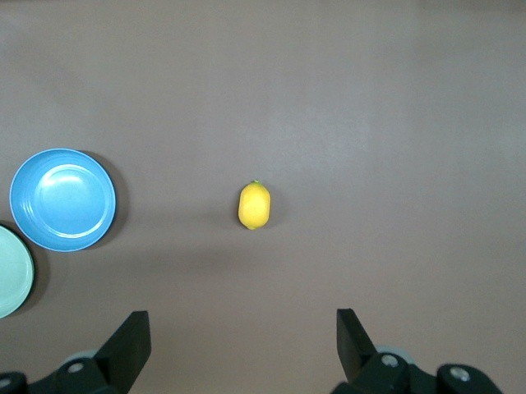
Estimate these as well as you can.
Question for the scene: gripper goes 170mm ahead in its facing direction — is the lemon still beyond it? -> Yes
